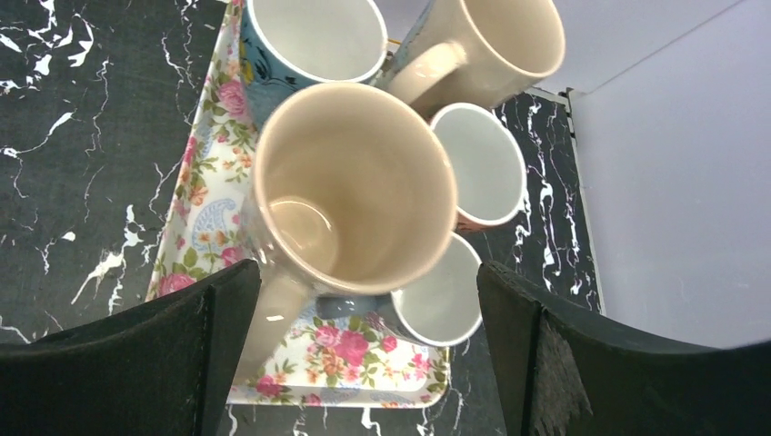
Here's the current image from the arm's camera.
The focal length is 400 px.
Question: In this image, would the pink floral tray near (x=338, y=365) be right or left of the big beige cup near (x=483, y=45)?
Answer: Left.

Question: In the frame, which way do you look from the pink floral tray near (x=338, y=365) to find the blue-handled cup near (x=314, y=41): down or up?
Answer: Up.

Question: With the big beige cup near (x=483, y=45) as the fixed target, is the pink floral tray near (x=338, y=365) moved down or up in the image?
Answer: Up.

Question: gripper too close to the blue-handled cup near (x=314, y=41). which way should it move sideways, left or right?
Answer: Right.

